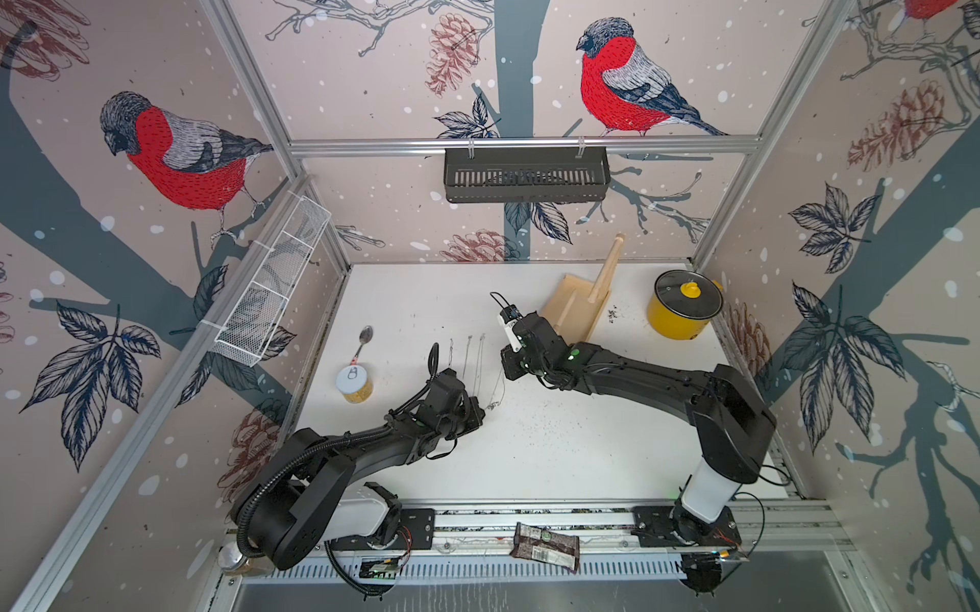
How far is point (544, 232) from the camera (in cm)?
119.9
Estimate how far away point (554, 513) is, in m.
0.78
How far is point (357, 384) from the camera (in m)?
0.91
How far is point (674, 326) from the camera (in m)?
0.97
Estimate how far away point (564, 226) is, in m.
1.18
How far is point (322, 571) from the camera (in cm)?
71.1
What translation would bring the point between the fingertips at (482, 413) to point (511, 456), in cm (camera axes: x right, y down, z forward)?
6.8, 8.0, -5.2
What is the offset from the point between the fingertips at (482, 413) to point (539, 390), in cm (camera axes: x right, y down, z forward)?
14.3, -4.3, 4.6
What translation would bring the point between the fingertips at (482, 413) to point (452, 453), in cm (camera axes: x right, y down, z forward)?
-5.4, 3.5, -14.3
